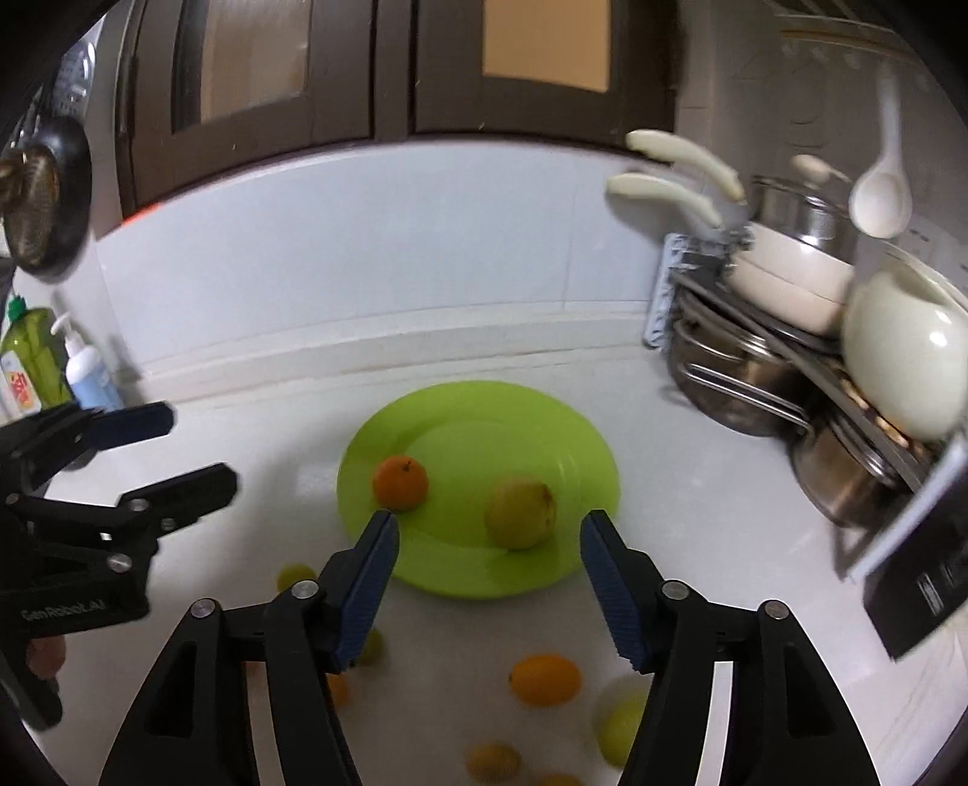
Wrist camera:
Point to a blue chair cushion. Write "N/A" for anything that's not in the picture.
N/A
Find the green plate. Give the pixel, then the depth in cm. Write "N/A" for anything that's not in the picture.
(484, 412), 35.3 cm
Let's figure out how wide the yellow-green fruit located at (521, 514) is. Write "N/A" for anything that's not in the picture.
4.7 cm
